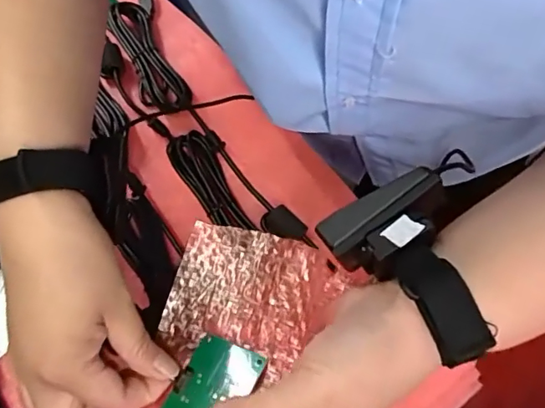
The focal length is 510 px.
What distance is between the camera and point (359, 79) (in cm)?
27.1

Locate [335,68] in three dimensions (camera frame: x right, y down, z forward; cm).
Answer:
(3.3, -7.2, 26.5)

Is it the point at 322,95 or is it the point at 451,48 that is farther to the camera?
the point at 322,95

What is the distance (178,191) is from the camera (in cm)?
41.8

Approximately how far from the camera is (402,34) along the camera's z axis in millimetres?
216

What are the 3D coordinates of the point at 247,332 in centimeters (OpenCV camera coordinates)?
(-1.6, 7.6, 31.0)

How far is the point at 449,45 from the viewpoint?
0.220 metres

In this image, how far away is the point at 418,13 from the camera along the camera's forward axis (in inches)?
7.97

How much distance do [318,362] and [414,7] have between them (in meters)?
0.161

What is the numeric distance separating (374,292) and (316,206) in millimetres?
146

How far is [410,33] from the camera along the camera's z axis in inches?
8.44

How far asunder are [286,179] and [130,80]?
0.572ft

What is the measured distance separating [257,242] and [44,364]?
0.464ft

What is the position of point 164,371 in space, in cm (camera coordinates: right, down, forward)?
(-6.3, 9.6, 29.7)

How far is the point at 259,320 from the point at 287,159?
0.161m

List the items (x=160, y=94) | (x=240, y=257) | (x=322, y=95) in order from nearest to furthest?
(x=322, y=95) < (x=240, y=257) < (x=160, y=94)

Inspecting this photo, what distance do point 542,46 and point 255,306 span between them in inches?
7.99

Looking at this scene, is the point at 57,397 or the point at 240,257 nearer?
the point at 57,397

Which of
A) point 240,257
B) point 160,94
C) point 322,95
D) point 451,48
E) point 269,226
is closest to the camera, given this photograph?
point 451,48

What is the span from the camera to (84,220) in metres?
0.271

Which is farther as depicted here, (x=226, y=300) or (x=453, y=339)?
(x=226, y=300)

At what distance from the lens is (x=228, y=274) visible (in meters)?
0.330

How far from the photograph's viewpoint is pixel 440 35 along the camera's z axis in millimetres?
213
